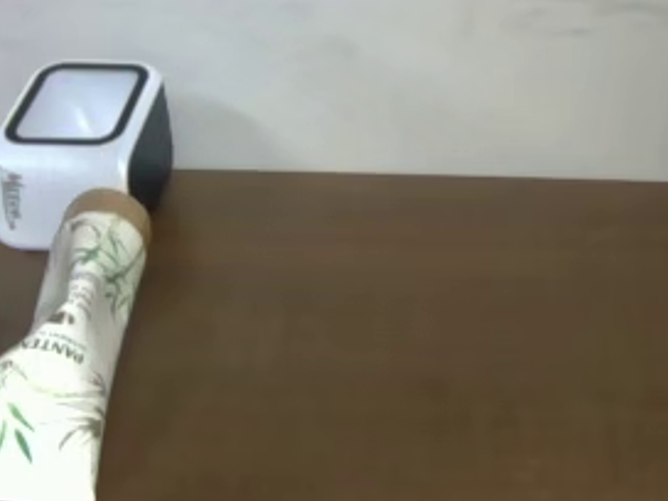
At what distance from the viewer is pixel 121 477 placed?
35.7cm

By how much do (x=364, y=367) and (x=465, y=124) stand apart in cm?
26.3

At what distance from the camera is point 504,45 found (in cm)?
57.4

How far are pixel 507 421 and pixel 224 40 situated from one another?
373 mm

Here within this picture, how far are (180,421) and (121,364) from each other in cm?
6.1

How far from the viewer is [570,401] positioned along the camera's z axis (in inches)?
14.73

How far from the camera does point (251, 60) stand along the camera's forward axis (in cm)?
61.4

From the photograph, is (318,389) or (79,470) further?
(318,389)

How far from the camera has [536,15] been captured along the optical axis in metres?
0.559

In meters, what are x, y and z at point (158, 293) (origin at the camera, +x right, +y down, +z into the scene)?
(-0.099, 0.025, 0.493)

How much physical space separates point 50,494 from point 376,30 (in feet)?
1.261

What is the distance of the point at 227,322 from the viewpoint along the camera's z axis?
1.511 ft

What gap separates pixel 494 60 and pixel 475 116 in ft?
0.150

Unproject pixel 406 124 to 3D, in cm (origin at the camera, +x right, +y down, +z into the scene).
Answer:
(5.8, -9.7, 61.5)

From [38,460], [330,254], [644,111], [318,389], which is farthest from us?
[644,111]

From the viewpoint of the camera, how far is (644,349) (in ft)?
1.332

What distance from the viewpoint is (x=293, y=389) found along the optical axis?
403 millimetres

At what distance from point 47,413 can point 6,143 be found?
0.239 m

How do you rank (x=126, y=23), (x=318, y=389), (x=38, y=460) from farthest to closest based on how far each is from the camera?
(x=126, y=23) → (x=318, y=389) → (x=38, y=460)

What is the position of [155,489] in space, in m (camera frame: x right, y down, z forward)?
(-0.072, 0.100, 0.349)

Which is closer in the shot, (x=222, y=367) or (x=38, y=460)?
(x=38, y=460)

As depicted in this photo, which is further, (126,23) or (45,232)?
(126,23)

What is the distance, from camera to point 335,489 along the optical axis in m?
0.338
